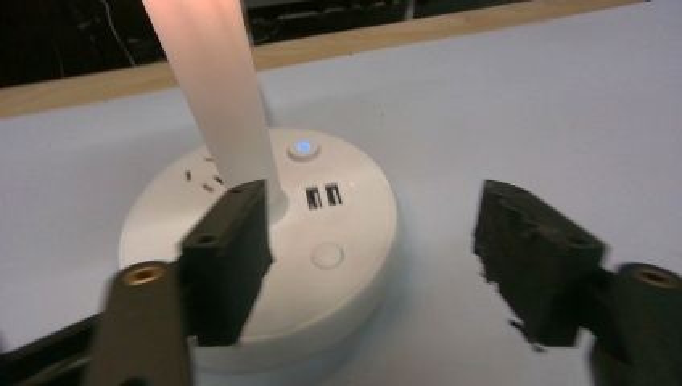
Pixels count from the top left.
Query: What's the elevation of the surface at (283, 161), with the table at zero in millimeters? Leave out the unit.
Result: 30
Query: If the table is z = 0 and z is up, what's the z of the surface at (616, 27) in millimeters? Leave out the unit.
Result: 0
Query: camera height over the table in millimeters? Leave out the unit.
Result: 140
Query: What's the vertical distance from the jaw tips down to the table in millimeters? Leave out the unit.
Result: 52
